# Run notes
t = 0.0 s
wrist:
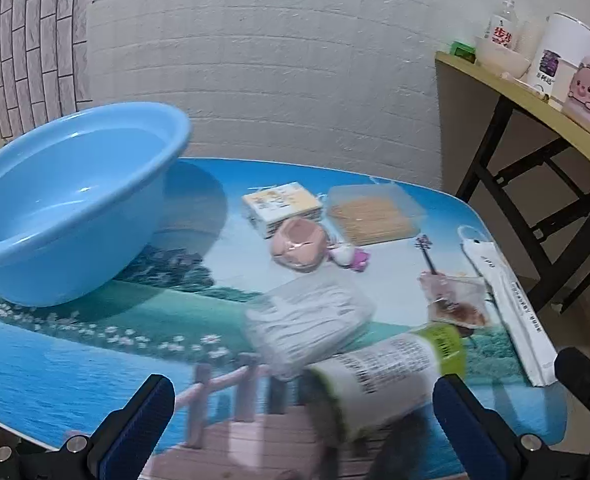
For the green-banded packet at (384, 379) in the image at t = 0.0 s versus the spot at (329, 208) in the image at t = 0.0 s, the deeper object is the spot at (329, 208) in the image at t = 0.0 s.
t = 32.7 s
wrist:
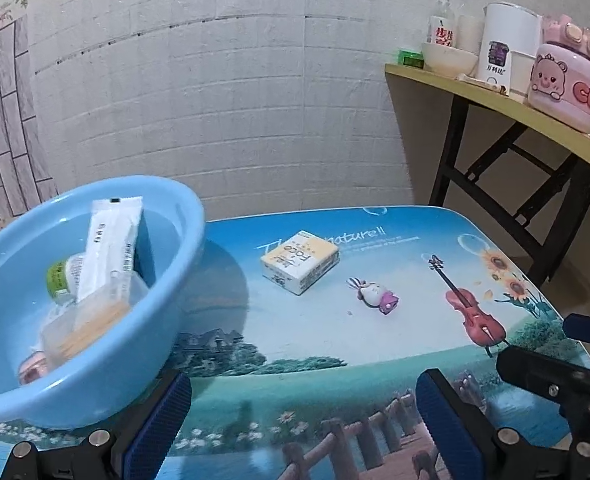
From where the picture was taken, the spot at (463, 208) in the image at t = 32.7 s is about 94 cm away.
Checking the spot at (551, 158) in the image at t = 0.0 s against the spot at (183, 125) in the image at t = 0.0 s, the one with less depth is the spot at (183, 125) in the image at t = 0.0 s.
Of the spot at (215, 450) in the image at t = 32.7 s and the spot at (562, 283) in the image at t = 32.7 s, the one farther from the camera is the spot at (562, 283) in the image at t = 32.7 s.
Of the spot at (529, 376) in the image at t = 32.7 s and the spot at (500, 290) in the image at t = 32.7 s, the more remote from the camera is the spot at (500, 290) in the image at t = 32.7 s.
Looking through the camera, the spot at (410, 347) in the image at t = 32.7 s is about 22 cm away.
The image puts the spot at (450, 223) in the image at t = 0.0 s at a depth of 35 cm.
